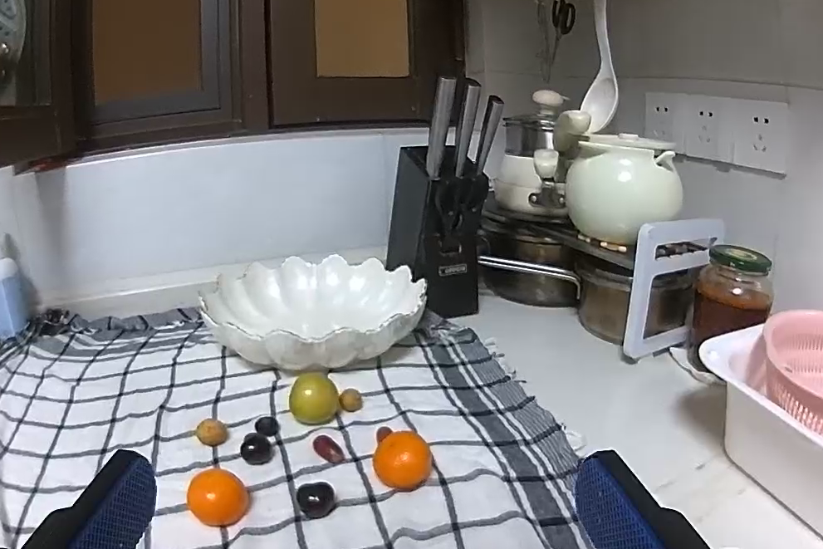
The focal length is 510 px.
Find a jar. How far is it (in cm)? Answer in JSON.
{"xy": [734, 288], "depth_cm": 47.1}
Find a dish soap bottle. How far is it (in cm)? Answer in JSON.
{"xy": [1, 273], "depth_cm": 59.6}
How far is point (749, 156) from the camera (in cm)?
50.6
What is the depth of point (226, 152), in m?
0.722
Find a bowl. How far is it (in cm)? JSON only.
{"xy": [301, 315], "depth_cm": 71.0}
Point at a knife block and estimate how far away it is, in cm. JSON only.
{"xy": [434, 213], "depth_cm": 65.4}
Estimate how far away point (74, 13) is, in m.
0.678
